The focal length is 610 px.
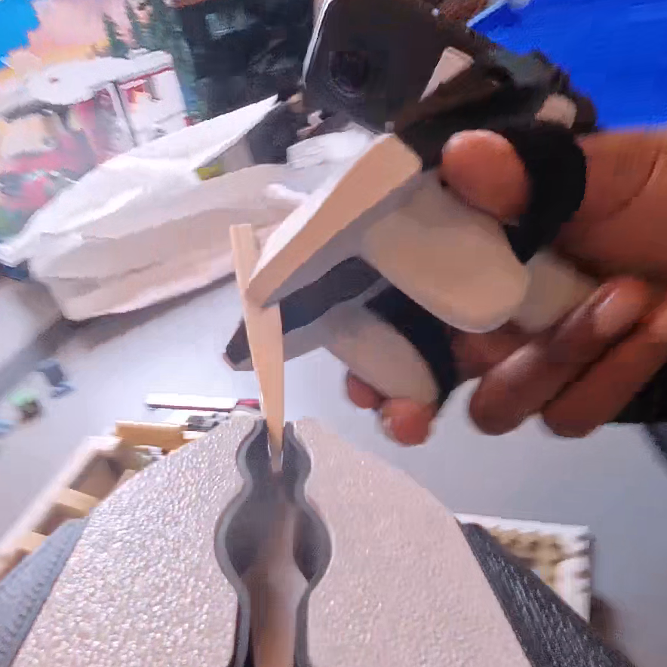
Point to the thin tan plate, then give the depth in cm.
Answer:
[262,338], 14.8 cm

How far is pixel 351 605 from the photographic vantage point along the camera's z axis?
2.97 inches

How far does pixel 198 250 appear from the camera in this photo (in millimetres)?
562

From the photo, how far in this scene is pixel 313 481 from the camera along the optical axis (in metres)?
0.10

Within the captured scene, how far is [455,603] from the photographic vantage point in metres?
0.08

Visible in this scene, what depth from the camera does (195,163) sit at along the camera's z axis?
0.52 metres

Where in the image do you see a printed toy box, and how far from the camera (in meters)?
(54, 87), 0.620 meters
